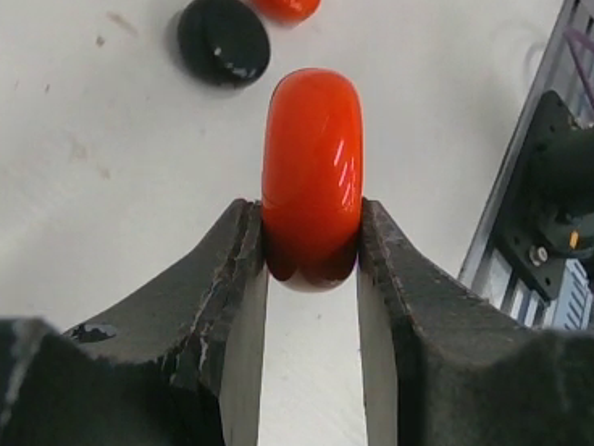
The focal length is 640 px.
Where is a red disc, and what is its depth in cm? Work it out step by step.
Location: (313, 130)
Opposite edges: (312, 70), (312, 288)
Size in the image = 288 - 70 = 218 px
True size ≈ 4.4 cm
Distance = focal length · true size / size in the image = 640 · 4.4 / 218 = 12.9 cm
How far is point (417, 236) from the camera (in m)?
0.37
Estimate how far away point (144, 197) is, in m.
0.27
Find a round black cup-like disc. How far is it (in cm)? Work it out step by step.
Location: (223, 39)
Opposite edges: (179, 40), (267, 40)
Size in the image = 267 - 179 = 88 px
True size ≈ 4.4 cm
Distance = focal length · true size / size in the image = 640 · 4.4 / 88 = 32.0 cm
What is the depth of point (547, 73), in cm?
57.9
